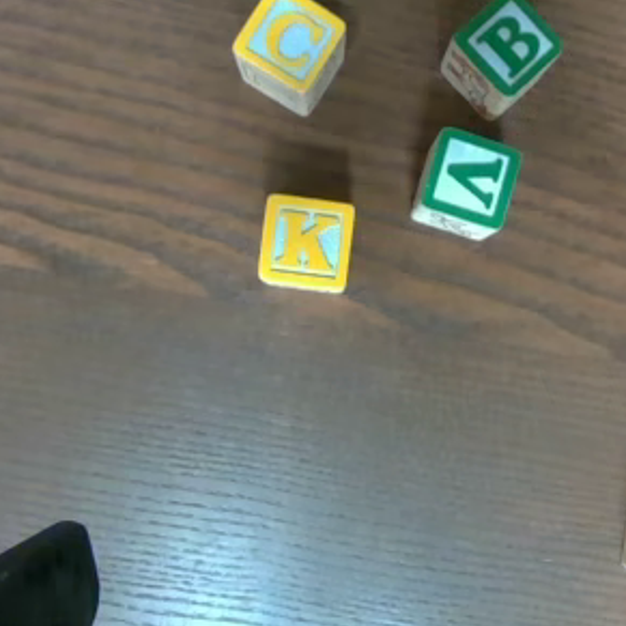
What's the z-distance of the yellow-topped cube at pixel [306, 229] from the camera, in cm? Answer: About 24.0 centimetres from the camera.
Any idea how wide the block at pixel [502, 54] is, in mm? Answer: About 39 millimetres, judging by the image.
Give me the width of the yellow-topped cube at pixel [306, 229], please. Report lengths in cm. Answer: 2.9 centimetres wide.
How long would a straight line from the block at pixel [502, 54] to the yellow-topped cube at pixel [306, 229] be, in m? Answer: Roughly 0.093 metres in a straight line.
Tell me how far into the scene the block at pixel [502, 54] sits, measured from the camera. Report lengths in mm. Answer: Estimated at 248 millimetres.
